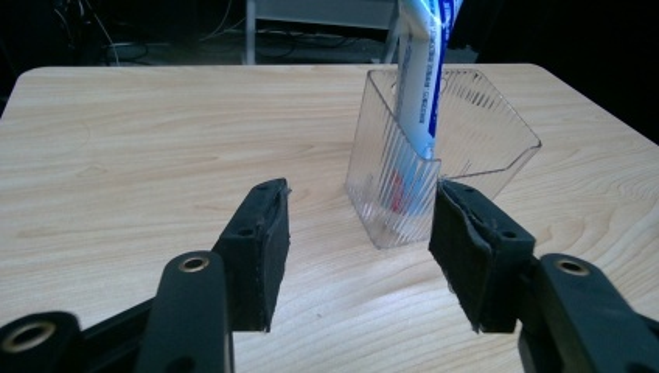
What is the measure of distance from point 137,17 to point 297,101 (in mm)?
1580

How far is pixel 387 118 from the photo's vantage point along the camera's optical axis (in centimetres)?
22.8

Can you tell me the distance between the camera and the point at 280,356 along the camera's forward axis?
213 millimetres

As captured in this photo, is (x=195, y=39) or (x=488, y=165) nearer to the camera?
(x=488, y=165)

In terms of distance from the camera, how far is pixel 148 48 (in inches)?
64.67

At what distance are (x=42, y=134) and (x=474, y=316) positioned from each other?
38.0 cm

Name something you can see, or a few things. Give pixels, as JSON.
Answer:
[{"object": "clear ribbed plastic holder", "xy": [435, 167]}]

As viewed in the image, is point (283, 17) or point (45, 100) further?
point (283, 17)

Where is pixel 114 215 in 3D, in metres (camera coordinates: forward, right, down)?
(0.261, -0.168, 0.022)

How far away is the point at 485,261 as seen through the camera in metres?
0.073

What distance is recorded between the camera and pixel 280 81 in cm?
44.0

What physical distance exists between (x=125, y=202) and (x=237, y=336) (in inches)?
5.71

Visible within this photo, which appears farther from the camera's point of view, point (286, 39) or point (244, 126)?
point (286, 39)

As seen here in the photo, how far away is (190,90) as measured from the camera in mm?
390

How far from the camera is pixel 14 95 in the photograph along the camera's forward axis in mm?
333

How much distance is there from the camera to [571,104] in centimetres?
54.8

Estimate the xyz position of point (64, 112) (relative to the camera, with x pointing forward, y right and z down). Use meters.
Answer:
(0.329, -0.261, -0.073)
